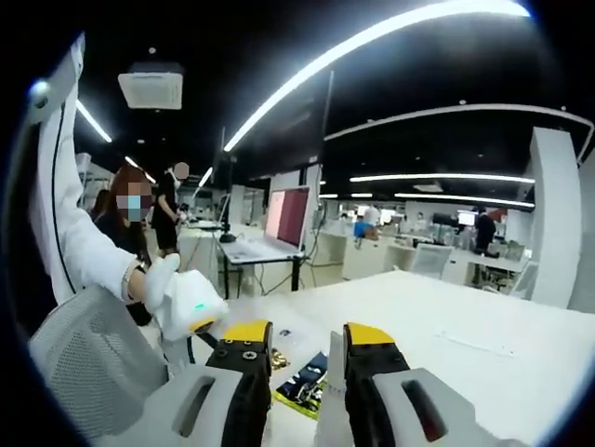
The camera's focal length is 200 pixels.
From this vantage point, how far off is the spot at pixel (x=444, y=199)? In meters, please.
~4.215 m
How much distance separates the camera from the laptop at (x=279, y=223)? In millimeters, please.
~840 mm
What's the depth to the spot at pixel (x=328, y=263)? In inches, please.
~147.2 in
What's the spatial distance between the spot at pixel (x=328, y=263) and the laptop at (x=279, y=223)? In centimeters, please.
~300.4 cm
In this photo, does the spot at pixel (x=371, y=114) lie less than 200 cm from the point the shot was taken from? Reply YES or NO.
NO
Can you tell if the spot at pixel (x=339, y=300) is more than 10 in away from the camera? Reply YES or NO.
YES
